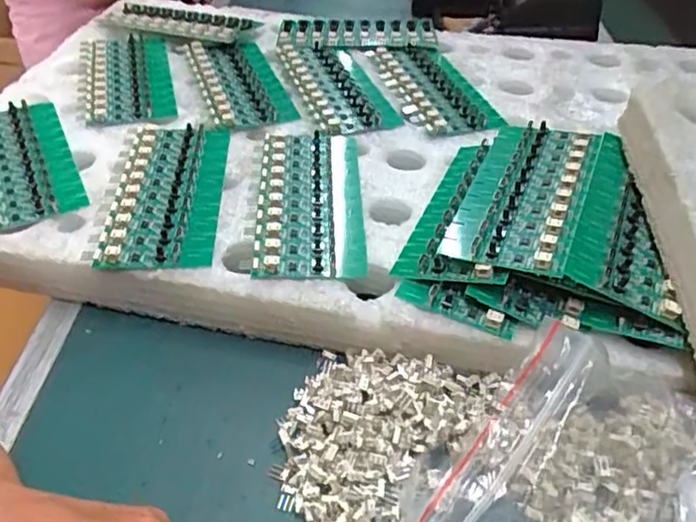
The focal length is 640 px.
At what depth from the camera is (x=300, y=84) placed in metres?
0.494

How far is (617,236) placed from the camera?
329mm

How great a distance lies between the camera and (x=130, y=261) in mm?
343

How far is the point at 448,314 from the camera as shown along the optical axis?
32.3 cm

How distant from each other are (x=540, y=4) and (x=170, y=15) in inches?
13.71

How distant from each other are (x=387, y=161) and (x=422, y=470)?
218 mm

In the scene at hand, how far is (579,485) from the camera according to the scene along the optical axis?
0.922 ft

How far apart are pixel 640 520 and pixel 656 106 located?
22.1 cm

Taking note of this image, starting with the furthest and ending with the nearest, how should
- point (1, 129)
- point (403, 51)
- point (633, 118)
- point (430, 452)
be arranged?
point (403, 51) > point (1, 129) > point (633, 118) > point (430, 452)

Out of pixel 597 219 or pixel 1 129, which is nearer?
pixel 597 219

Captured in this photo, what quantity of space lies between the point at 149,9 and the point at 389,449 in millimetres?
473

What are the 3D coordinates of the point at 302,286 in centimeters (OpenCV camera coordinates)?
(-2.4, 1.3, 33.3)

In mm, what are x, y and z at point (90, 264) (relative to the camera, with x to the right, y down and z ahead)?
(-138, 2, 342)

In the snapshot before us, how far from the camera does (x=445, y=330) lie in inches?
12.50

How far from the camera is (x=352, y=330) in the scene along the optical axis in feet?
1.072

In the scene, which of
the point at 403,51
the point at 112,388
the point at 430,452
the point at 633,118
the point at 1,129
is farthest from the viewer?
the point at 403,51

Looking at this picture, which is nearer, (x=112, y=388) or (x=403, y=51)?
(x=112, y=388)

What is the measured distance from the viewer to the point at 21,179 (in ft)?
1.294

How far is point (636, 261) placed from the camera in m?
0.320

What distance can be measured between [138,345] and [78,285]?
0.048 m

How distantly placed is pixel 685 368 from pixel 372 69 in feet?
1.103

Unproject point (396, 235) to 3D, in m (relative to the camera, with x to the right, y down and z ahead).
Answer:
(0.028, -0.015, 0.367)

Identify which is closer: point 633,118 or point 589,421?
point 589,421
